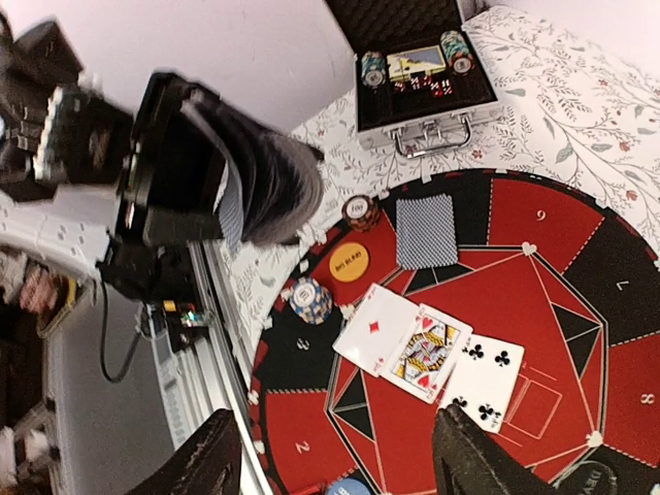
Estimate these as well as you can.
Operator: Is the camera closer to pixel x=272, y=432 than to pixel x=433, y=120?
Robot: Yes
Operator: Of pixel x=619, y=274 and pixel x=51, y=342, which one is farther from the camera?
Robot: pixel x=51, y=342
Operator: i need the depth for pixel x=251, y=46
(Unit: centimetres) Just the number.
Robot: 50.5
